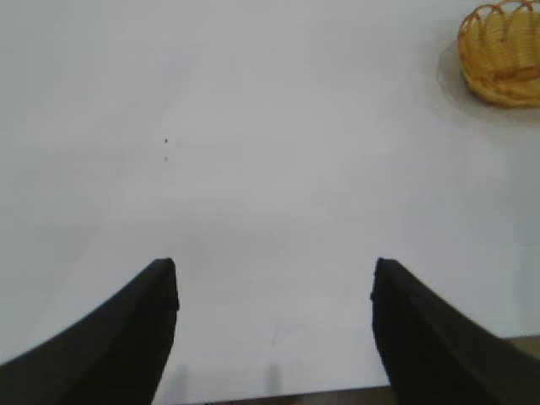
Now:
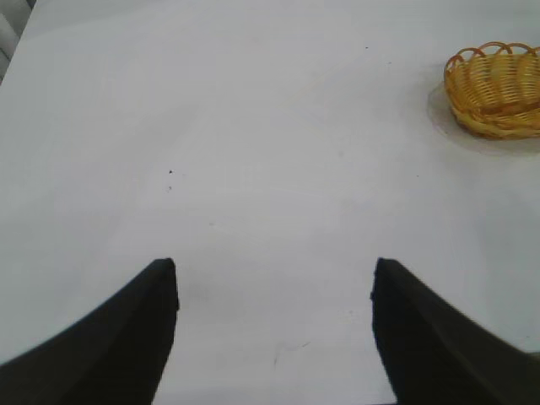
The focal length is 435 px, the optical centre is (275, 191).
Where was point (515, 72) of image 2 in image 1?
[535, 32]
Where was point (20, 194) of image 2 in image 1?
[7, 164]
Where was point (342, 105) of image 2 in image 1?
[346, 66]
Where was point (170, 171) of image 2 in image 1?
[166, 141]
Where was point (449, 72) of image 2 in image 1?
[463, 33]
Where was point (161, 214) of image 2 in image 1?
[155, 188]
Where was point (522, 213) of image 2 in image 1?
[529, 190]
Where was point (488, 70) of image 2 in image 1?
[506, 29]
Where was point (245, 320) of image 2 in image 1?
[242, 300]
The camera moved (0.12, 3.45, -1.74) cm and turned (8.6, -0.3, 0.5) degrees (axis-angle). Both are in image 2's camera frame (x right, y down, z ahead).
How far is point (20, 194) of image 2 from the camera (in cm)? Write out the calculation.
Match in image 1: (7, 164)
Lens distortion: small
With the camera's turn undone = (7, 164) rotated by (-8.6, 0.3, -0.5) degrees = (10, 232)
Shift in y = 232 - 194 = 38 px
Pixels from centre = 232 - 191 = 41 px
Depth = (focal length * move down - pixels from centre * move ahead) / shift = (435 * 3.45 - 41 * (-1.74)) / 38 = (1500.75 - (-71.34)) / 38 = 1572.09 / 38 = 41.4 cm
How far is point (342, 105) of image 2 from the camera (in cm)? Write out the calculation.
Match in image 1: (346, 66)
Lens distortion: small
With the camera's turn undone = (346, 66) rotated by (-8.6, 0.3, -0.5) degrees = (345, 134)
Shift in y = 134 - 105 = 29 px
Pixels from centre = 134 - 191 = -57 px
Depth = (focal length * move down - pixels from centre * move ahead) / shift = (435 * 3.45 - (-57) * (-1.74)) / 29 = (1500.75 - 99.18) / 29 = 1401.57 / 29 = 48.3 cm
